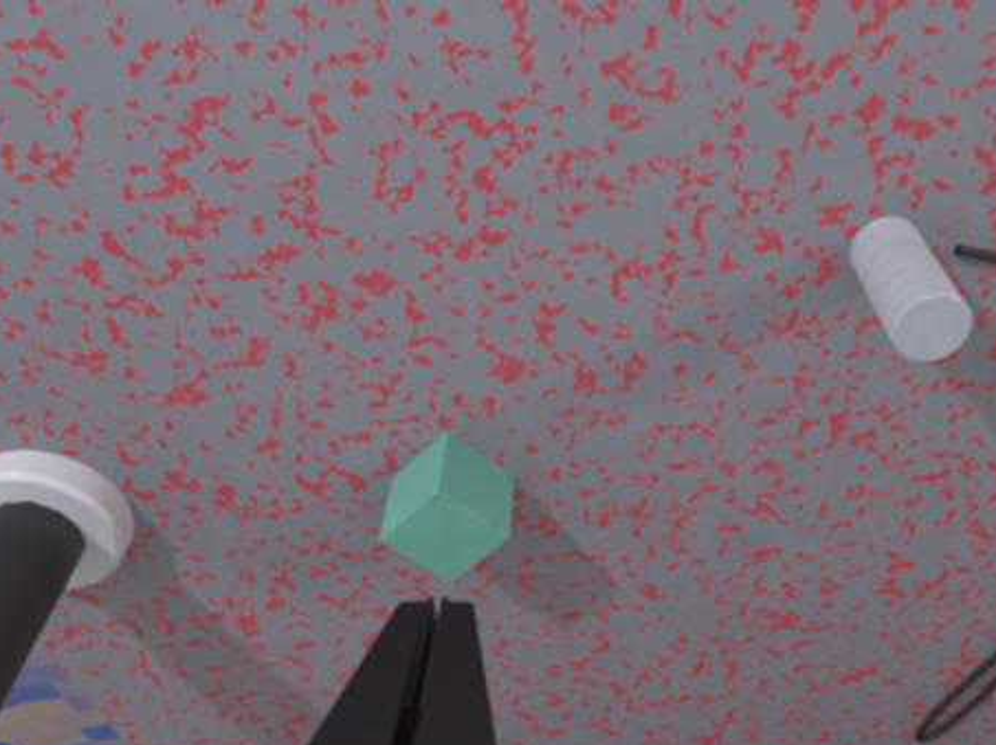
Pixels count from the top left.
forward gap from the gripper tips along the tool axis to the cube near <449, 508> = 27.3 centimeters
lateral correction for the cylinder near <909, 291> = right
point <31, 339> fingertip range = 43.1 centimeters
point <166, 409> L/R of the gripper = left
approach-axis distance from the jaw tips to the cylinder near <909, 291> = 26.3 centimeters
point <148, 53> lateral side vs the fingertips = left
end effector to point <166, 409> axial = 31.2 centimeters
